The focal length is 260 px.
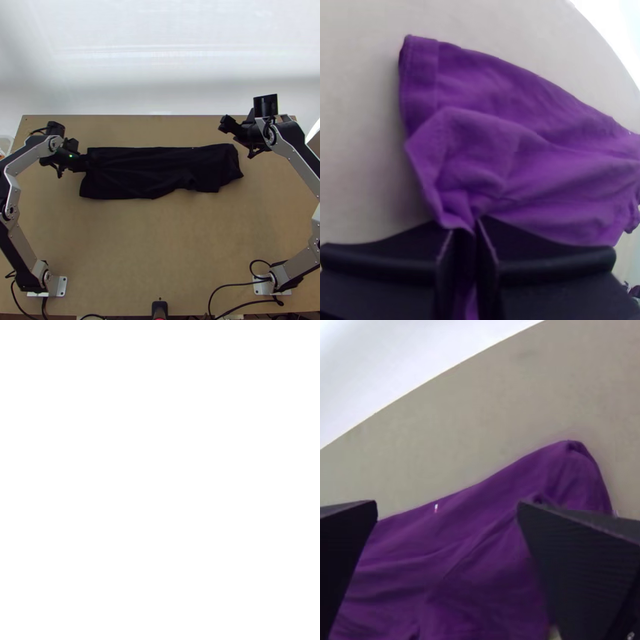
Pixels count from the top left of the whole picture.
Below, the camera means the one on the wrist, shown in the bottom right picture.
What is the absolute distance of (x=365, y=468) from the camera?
372mm

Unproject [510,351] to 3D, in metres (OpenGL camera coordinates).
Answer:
(0.043, 0.164, -0.302)

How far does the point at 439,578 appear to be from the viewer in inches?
9.65

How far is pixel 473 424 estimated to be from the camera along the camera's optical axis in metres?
0.309

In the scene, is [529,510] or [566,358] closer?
[529,510]

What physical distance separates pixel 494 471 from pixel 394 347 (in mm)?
241

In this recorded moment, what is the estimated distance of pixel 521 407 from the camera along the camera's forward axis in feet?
0.944

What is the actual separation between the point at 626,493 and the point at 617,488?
1.1 centimetres

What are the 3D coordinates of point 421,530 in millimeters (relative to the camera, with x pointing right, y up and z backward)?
(-65, -59, -284)

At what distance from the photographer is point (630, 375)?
0.238 metres

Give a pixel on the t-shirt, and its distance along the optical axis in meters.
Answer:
(463, 562), 0.237 meters

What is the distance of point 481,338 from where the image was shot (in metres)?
0.365

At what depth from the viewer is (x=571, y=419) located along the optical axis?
26.3 cm

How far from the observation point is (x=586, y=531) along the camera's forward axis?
0.224 ft

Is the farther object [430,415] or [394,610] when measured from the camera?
[430,415]

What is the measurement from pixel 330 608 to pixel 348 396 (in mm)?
418

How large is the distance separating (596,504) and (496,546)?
9.6 cm
